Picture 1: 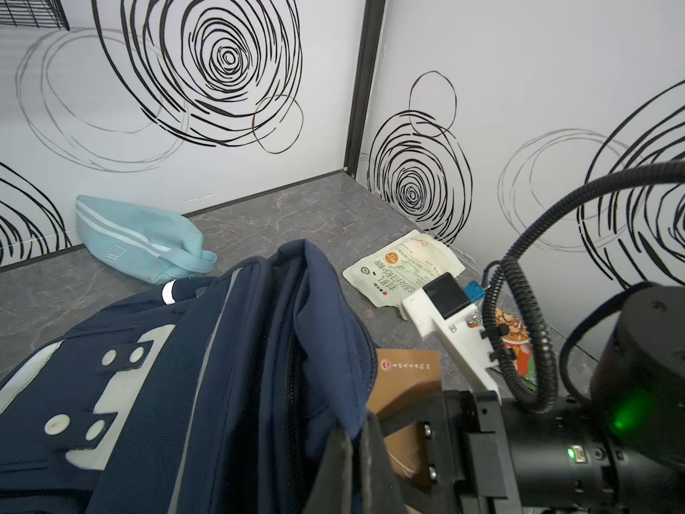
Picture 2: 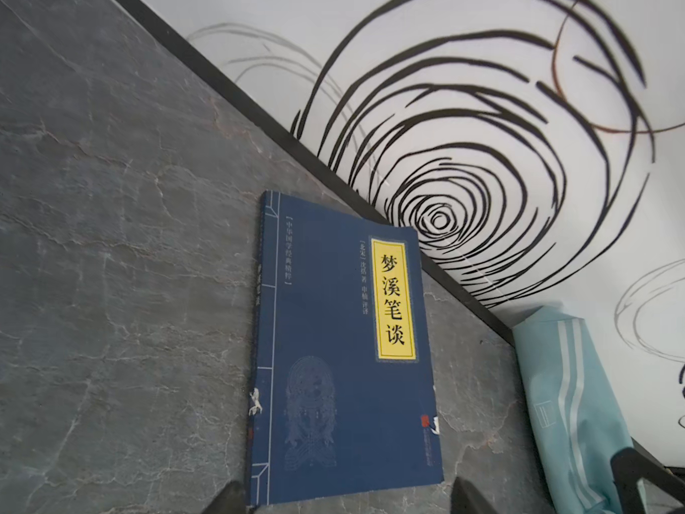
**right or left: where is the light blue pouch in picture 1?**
left

